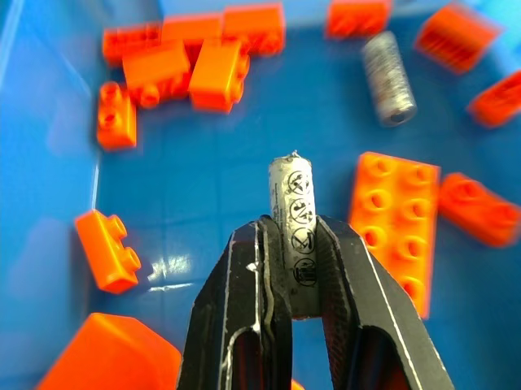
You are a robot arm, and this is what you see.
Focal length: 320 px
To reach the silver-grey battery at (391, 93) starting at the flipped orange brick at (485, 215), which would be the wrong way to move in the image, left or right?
right
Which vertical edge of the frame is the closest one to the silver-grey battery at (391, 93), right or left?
right
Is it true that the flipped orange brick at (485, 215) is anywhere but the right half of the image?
no
